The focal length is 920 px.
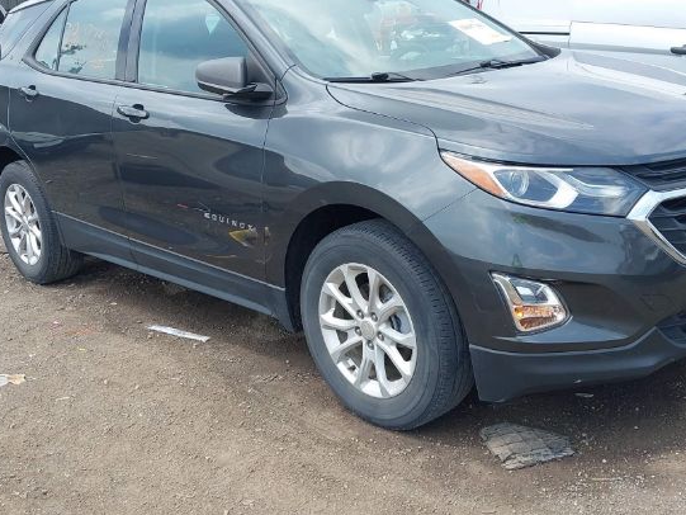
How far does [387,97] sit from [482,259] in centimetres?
82

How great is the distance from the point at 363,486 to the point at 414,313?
2.00 feet

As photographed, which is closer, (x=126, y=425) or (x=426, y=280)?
(x=426, y=280)

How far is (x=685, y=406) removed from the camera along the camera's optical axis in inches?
141

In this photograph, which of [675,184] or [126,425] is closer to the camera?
[675,184]

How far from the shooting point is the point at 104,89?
4.54 meters

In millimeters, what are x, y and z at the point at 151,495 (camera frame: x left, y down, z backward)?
(664, 823, -3252)

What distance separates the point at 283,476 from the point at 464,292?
3.04ft

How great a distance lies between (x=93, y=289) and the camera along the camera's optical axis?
547 cm

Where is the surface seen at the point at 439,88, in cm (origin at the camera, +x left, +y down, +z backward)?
(-38, -66, -358)

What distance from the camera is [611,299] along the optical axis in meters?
2.96

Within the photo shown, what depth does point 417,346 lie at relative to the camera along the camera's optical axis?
10.7ft

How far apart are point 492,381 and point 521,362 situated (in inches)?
5.2

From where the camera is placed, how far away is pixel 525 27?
8162 millimetres

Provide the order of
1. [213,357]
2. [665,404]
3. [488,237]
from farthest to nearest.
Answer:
[213,357] → [665,404] → [488,237]

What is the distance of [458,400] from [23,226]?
10.8 ft

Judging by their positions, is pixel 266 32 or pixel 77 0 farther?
pixel 77 0

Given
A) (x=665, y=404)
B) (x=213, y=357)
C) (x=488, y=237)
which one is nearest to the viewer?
(x=488, y=237)

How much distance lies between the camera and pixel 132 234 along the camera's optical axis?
4.52 metres

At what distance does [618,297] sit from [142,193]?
2.32 m

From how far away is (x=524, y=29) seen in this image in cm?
819

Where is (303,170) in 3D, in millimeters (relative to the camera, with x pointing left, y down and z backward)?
(149, -330, -3494)

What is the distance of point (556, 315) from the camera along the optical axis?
3.00 meters
